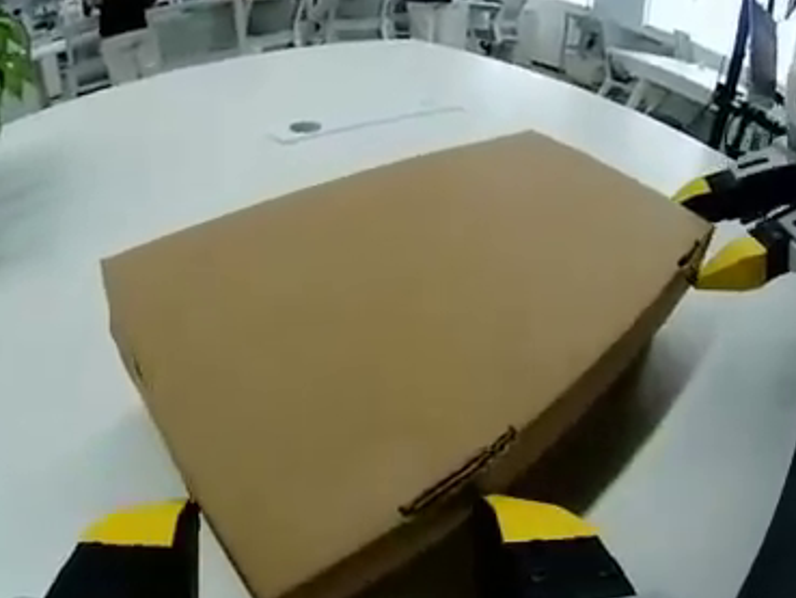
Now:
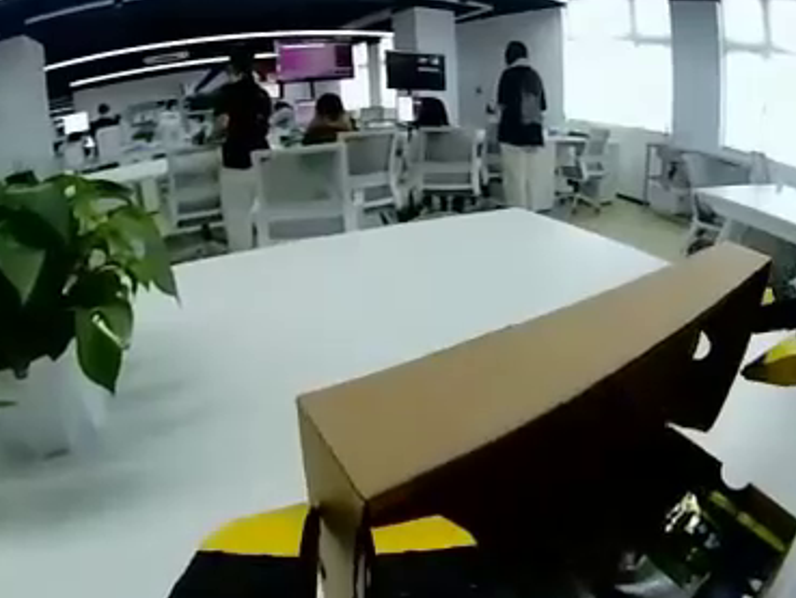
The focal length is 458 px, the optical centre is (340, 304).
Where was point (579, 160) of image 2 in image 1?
[492, 24]
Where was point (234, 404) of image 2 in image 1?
[94, 183]
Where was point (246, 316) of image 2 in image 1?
[120, 123]
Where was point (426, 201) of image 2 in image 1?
hidden
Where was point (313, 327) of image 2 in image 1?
[182, 120]
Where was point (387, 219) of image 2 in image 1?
hidden
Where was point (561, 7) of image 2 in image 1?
out of view
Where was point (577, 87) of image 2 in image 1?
out of view
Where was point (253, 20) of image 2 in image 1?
out of view
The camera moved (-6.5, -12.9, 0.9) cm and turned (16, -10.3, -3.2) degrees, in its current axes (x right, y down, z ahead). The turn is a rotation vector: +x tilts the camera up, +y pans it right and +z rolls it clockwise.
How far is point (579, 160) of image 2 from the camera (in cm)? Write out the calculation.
Same point in image 1: (492, 24)
Lens distortion: too large to triangulate
Estimated depth ≈ 414.9 cm
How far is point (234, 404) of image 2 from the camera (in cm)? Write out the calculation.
Same point in image 1: (94, 183)
Lens distortion: too large to triangulate
Estimated depth ≈ 51.2 cm
